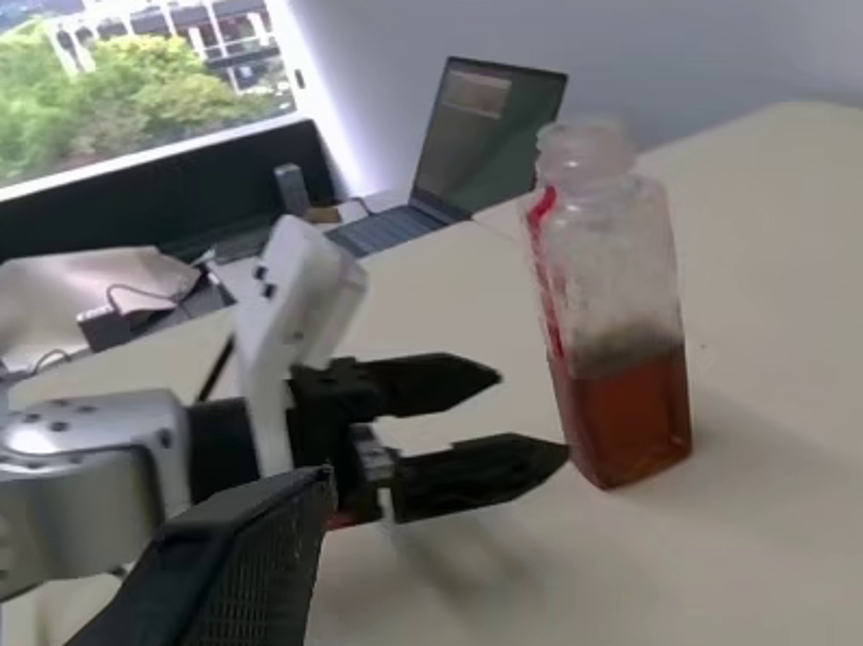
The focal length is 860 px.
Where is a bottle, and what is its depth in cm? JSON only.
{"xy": [597, 217], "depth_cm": 32.7}
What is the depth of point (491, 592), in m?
0.334
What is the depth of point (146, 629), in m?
0.064
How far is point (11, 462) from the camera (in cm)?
27.6
